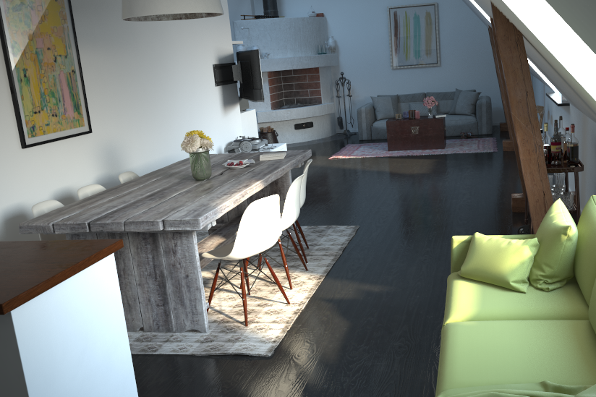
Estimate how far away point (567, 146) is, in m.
4.736
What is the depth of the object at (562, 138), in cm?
496.2
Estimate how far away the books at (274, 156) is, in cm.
552.8
